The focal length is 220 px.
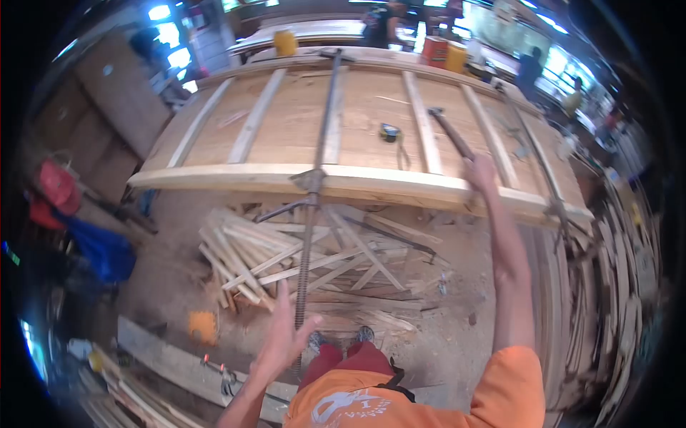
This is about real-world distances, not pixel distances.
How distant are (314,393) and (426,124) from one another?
33.32 inches

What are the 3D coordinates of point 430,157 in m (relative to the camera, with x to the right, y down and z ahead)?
(0.250, -0.200, 0.569)

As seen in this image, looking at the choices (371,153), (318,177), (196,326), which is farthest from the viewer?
(196,326)

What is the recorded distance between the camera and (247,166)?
0.536 meters

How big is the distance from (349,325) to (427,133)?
4.149 ft

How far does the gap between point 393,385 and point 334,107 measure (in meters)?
0.823

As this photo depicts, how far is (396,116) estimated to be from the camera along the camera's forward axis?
27.43 inches

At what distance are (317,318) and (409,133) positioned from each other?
1.987 ft

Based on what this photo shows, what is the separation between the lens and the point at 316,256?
1.522 m

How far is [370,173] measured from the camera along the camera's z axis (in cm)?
53.7

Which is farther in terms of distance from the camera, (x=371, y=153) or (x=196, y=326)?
(x=196, y=326)

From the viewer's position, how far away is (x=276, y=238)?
146.5 cm

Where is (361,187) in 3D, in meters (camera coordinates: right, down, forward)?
(0.046, -0.104, 0.556)

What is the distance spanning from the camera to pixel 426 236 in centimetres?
154.4

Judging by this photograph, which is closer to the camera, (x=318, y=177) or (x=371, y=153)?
(x=318, y=177)

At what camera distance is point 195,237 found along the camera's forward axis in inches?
65.35

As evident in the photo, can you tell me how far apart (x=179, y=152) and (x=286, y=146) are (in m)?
0.443

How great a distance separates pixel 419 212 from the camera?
1.786 m

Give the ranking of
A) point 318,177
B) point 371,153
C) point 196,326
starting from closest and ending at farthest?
1. point 318,177
2. point 371,153
3. point 196,326

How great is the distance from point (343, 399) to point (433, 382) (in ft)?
4.529

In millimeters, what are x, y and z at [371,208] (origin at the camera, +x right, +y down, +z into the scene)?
(223, -152, 1720)

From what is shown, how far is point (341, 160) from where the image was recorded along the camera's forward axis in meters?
0.606
